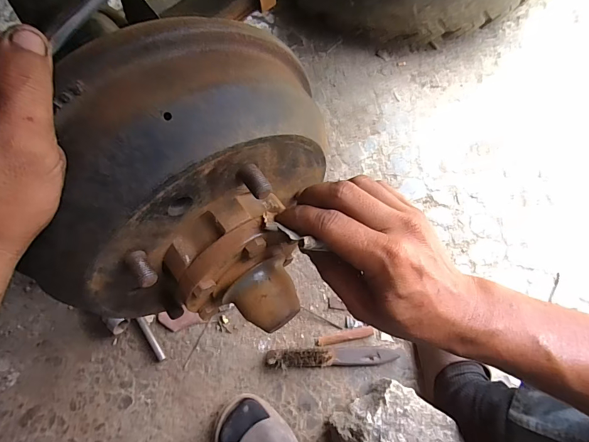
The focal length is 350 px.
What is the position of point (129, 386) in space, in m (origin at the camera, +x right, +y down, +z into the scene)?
(-0.293, 0.293, 0.626)

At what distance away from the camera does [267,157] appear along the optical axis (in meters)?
0.251

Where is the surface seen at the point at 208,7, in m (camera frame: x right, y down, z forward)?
(-0.114, -0.284, 0.470)

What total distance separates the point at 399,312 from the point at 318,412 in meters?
0.479

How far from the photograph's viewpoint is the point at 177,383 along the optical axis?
63.2 cm

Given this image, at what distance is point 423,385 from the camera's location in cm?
61.9

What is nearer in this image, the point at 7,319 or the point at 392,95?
the point at 7,319

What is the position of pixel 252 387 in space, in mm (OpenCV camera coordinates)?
(-76, 296, 629)

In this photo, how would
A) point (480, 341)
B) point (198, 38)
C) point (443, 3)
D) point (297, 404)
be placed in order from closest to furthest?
point (198, 38)
point (480, 341)
point (297, 404)
point (443, 3)

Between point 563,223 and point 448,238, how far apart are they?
0.240 metres

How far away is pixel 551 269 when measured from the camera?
2.278ft

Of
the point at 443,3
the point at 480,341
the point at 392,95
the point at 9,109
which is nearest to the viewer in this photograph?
the point at 9,109

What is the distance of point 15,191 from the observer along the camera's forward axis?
0.167 m

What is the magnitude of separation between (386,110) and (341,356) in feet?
1.845

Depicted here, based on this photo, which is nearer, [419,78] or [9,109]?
[9,109]

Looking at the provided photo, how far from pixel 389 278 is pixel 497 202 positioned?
65.7cm

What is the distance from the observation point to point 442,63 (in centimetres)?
88.3

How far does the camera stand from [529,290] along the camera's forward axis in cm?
68.5

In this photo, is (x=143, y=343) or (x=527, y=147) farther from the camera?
(x=527, y=147)

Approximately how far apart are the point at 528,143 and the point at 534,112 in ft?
0.270

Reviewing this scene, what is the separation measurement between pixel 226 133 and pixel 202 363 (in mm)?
547

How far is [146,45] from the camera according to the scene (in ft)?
0.652

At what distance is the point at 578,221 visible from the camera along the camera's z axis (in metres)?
0.726
